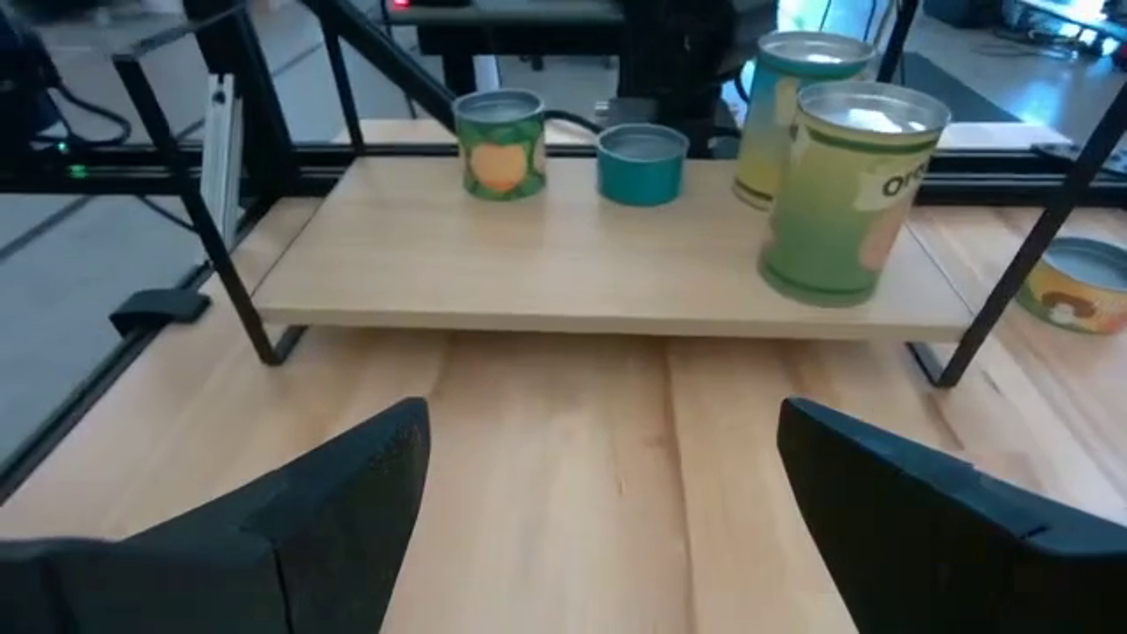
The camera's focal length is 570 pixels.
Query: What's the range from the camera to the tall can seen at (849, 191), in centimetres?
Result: 27.0
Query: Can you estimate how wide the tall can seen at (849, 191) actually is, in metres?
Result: 0.062
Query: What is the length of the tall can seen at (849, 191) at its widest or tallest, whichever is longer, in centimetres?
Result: 11.3
